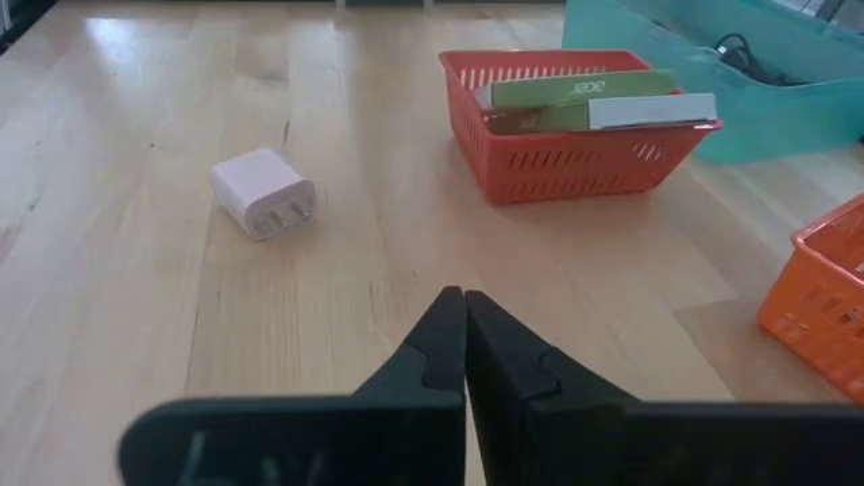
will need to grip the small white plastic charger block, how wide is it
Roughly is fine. 4 cm
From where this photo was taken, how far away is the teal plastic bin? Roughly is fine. 32 cm
